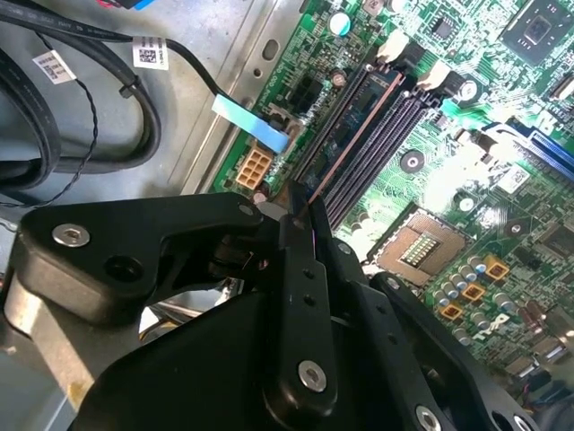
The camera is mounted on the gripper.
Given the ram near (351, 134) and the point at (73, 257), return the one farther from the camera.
the ram near (351, 134)
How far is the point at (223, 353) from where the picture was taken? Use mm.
68 millimeters
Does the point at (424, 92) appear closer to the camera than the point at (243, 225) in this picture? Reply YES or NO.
NO
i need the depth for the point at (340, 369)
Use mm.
75 millimeters
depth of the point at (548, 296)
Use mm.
217 millimeters
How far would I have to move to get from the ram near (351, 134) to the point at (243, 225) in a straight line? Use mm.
80 millimeters
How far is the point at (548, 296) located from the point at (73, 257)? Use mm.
255 millimeters
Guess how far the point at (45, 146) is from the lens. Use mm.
152 millimeters
